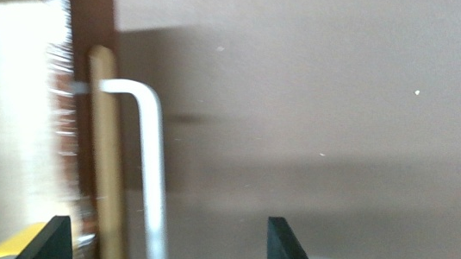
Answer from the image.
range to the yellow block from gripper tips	0.09 m.
